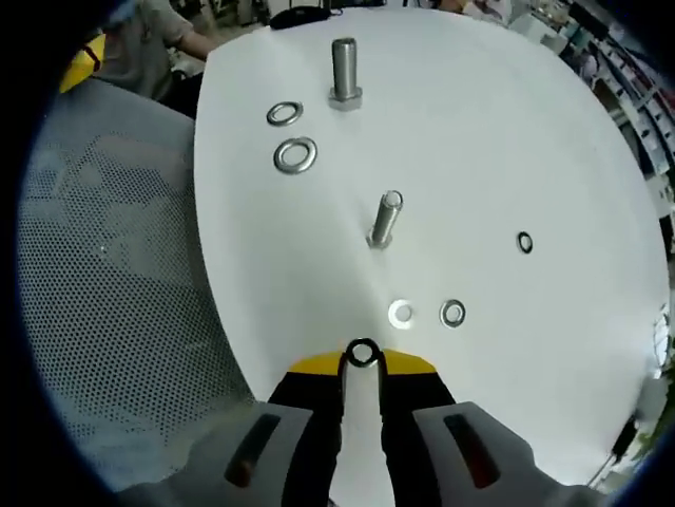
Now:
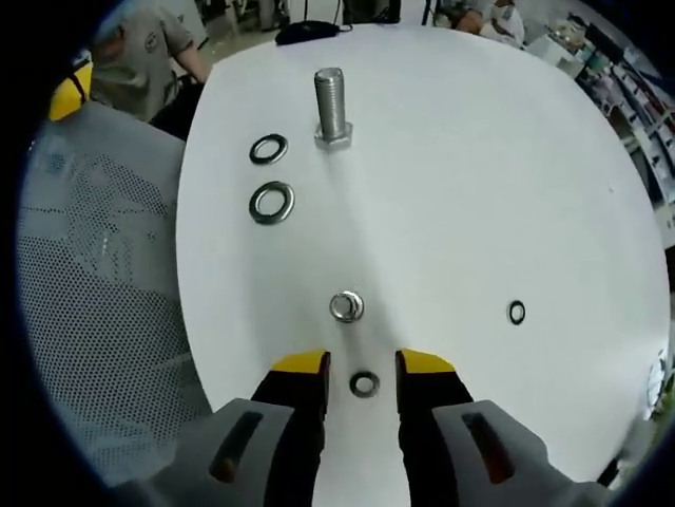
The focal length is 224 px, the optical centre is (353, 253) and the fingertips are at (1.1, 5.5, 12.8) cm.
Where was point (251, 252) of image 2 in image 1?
[278, 199]
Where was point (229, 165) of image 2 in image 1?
[246, 129]
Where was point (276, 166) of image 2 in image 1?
[294, 126]
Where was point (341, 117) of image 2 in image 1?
[353, 81]
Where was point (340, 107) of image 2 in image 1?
[353, 71]
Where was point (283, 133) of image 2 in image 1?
[295, 100]
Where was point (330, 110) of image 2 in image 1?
[345, 73]
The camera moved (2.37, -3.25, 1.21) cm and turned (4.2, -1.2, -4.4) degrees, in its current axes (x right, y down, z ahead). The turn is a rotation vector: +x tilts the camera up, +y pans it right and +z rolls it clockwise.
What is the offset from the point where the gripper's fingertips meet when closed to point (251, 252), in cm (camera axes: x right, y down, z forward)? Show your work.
In image 1: (278, 199)
Lens distortion: too large to triangulate
Depth ≈ 15.0 cm
Right of the camera ≈ -7.4 cm
Down from the camera ≈ 0.0 cm
Offset = (right, down, depth) - fingertips = (-7.4, 0.0, 15.0) - (1.1, 5.5, 12.8) = (-8.5, -5.5, 2.2) cm
Between the fingers? no
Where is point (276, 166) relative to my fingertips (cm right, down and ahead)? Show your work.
In image 1: (294, 126)
Lens distortion: large, but it has little effect on this depth
Corrected for the turn = (294, 126) rotated by (-4.2, 1.2, 4.4) degrees = (310, 144)
Shift in x = 310 - 276 = 34 px
Pixels from centre = 310 - 353 = -43 px
Depth = (focal length · move right - pixels from centre · move ahead) / shift = (224 · 2.37 - (-43) · 1.21) / 34 = (530.88 - (-52.03)) / 34 = 582.91 / 34 = 17.1 cm
Right of the camera ≈ -6.5 cm
Down from the camera ≈ -7.3 cm
Offset = (right, down, depth) - fingertips = (-6.5, -7.3, 17.1) - (1.1, 5.5, 12.8) = (-7.6, -12.8, 4.3) cm
Between the fingers? no
